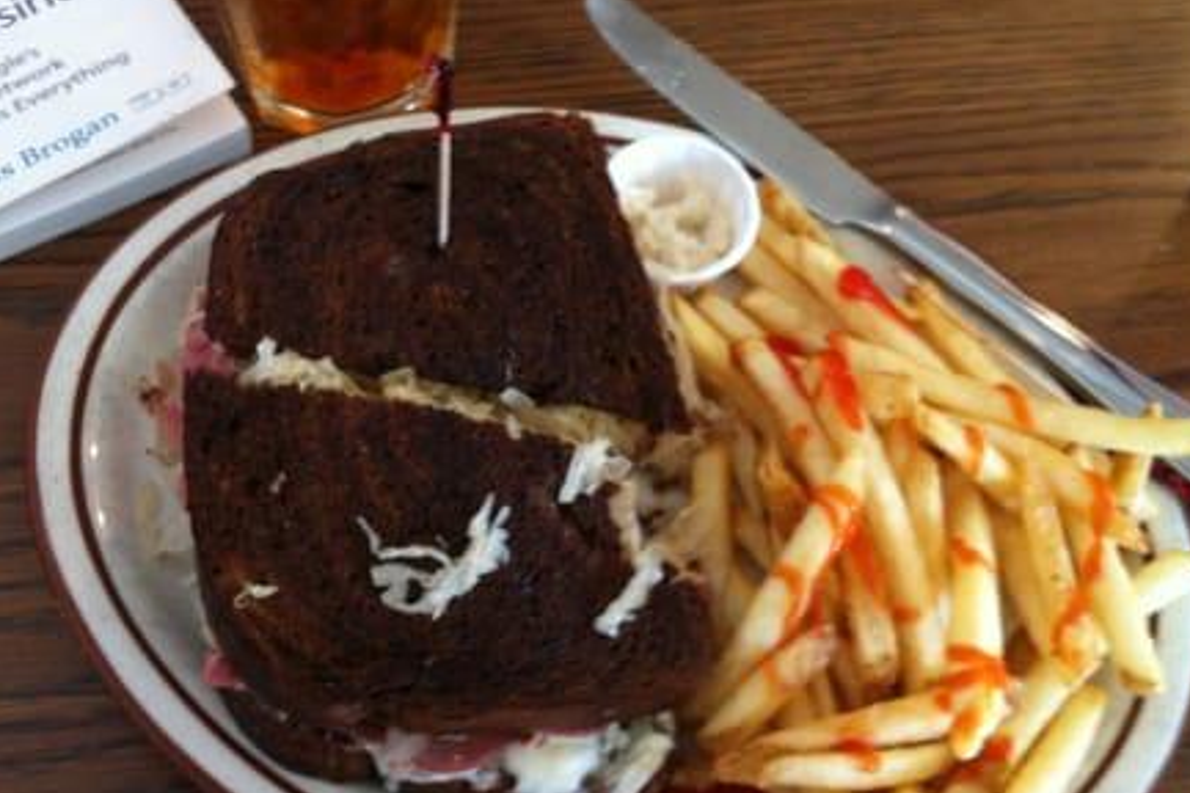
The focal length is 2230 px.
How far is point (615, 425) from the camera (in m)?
0.487
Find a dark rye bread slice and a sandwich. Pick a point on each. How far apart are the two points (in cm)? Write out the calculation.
Dark rye bread slice: at (417, 497), depth ≈ 45.6 cm
Sandwich: at (444, 477), depth ≈ 45.8 cm
Gap in the image plane ≈ 0.7 cm
Depth gap = 45.8 - 45.6 = 0.2 cm
Distance = sqrt(gap in the image plane^2 + depth gap^2) = sqrt(0.7^2 + 0.2^2) = 0.7 cm
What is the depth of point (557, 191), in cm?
51.0
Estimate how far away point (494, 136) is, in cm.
52.1
